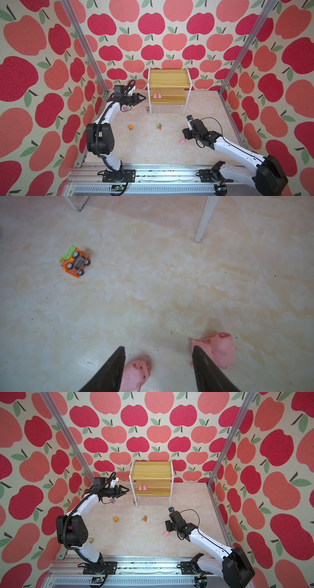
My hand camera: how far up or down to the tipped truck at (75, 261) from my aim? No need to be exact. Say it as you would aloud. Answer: up by forty millimetres
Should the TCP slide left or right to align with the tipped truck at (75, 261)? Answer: left
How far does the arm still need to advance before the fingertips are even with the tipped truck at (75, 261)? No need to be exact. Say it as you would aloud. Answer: one hundred thirty-nine millimetres
